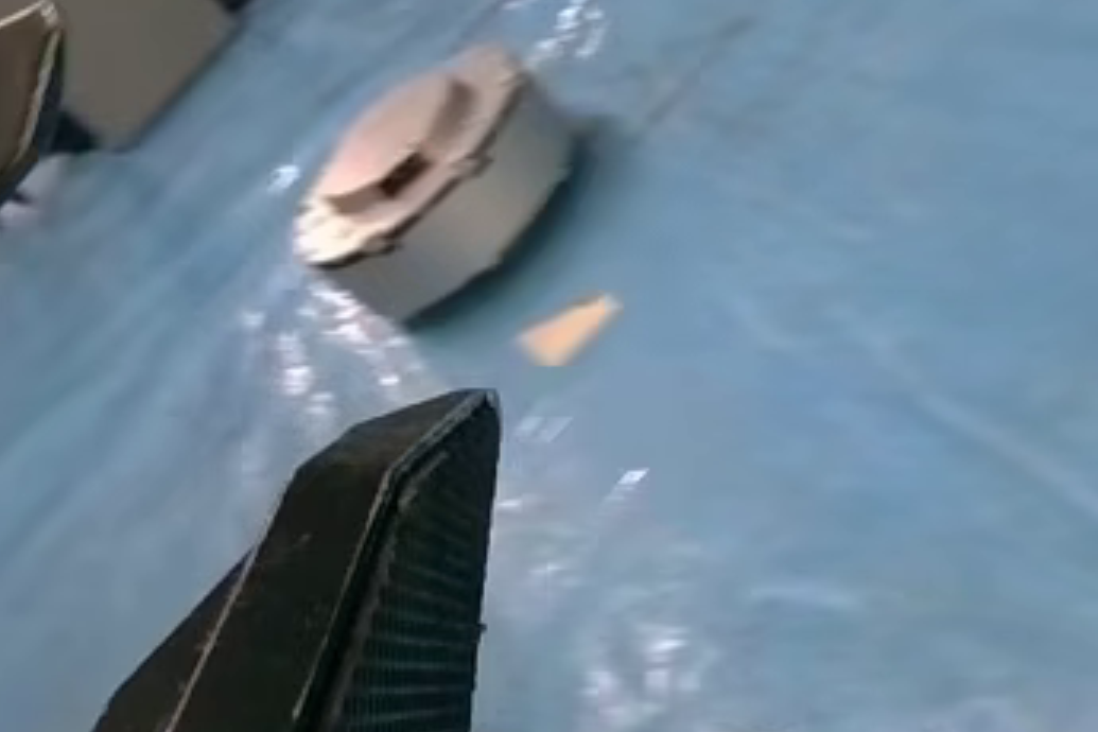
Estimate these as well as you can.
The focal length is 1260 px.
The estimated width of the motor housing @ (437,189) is 3.1 in.
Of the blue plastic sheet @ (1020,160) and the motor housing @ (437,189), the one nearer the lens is the blue plastic sheet.
